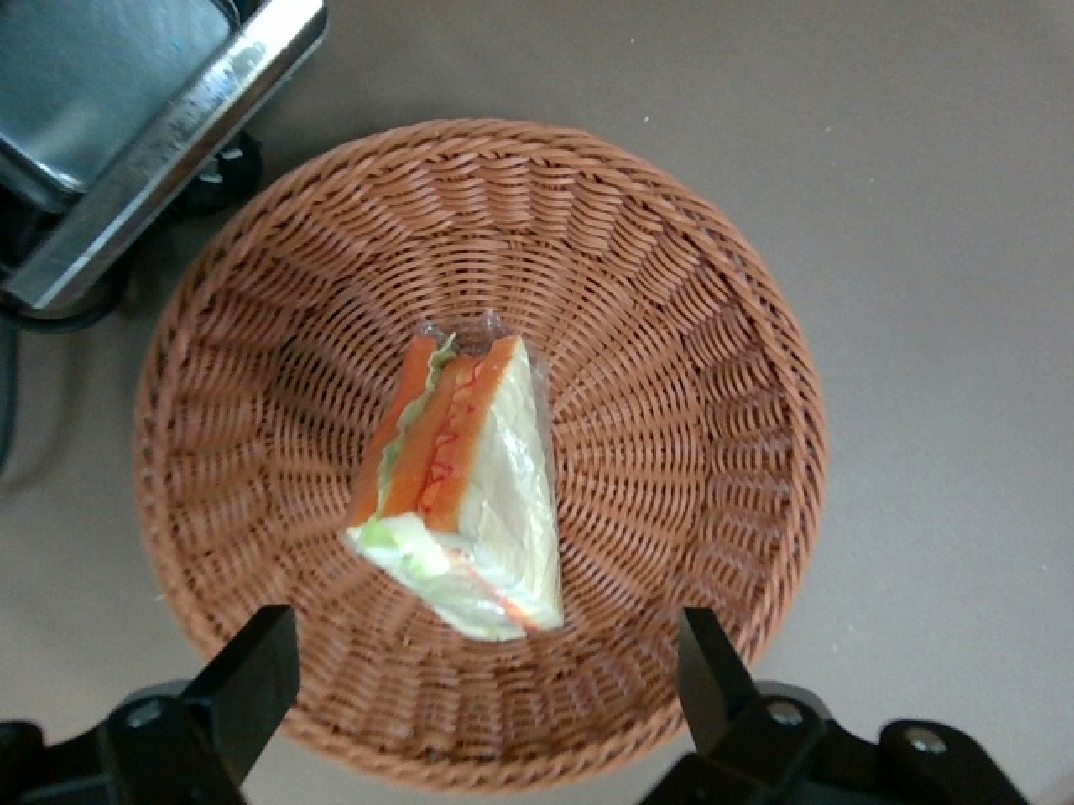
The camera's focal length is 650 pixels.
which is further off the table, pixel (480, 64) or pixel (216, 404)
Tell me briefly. Pixel (216, 404) is higher.
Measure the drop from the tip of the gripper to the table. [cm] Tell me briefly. The tips are 16.9 cm up.
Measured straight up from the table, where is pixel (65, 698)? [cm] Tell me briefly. Its height is 0.0 cm.
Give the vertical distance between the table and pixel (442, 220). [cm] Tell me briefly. Its height is 1.7 cm.
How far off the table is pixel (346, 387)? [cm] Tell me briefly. Its height is 1.6 cm.
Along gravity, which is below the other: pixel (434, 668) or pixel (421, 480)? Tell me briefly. Pixel (434, 668) is lower.
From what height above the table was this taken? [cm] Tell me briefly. The camera is at 32.3 cm.
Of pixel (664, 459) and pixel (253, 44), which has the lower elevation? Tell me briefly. It's pixel (664, 459).
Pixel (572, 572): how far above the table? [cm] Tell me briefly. It's 1.9 cm up.
